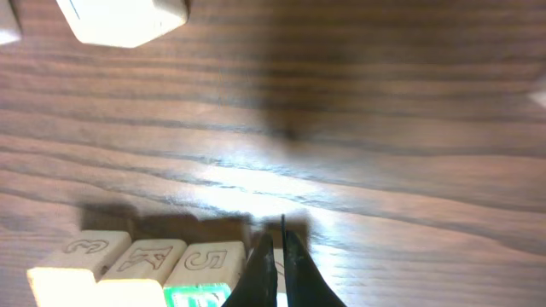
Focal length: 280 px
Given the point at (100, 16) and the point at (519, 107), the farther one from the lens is the point at (519, 107).
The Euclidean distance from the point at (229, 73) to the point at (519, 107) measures twelve centimetres.
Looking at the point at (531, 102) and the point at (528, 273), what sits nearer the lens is the point at (531, 102).
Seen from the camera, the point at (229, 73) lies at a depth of twelve centimetres.
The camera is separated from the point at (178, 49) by twelve centimetres.
